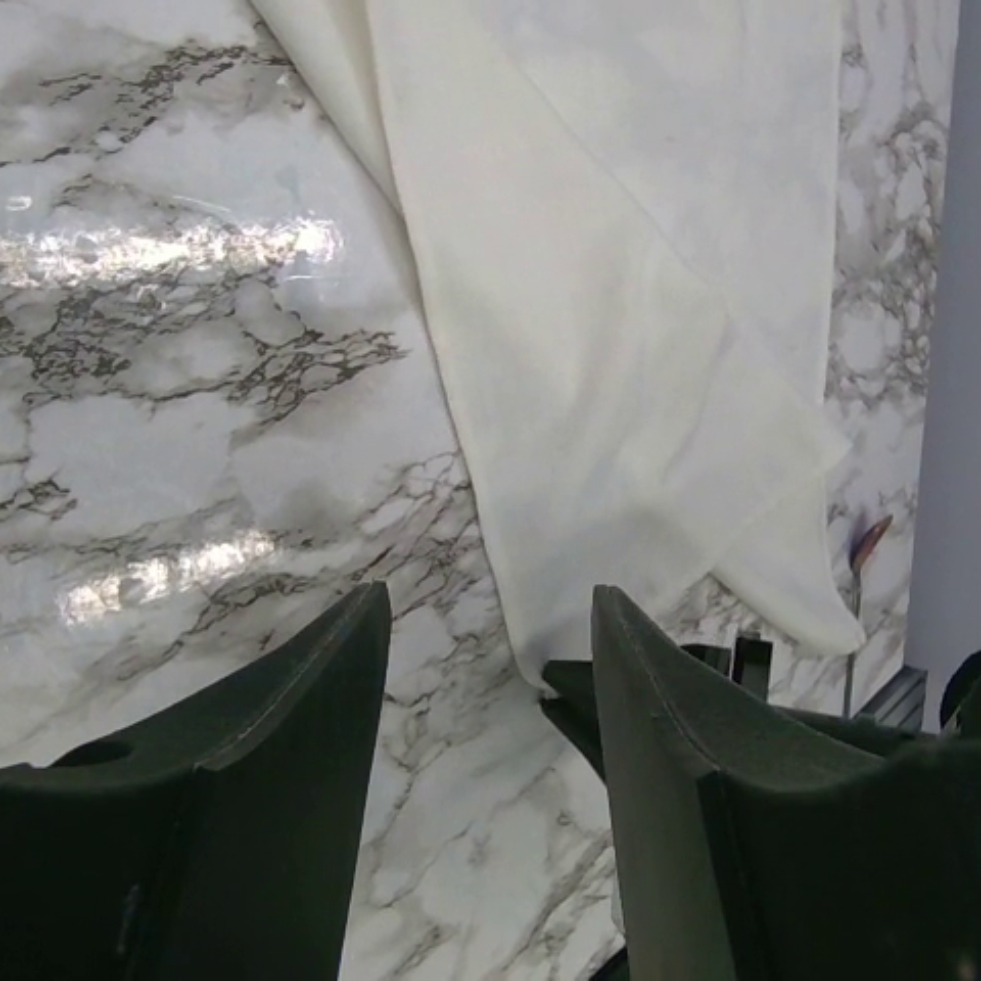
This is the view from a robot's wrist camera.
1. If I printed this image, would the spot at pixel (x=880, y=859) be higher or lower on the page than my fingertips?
Lower
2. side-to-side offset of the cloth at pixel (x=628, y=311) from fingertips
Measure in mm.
Right by 57mm
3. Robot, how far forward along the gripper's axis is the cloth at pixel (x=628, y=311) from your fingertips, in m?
Around 0.233m
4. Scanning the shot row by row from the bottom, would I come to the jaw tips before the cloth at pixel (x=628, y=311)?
Yes
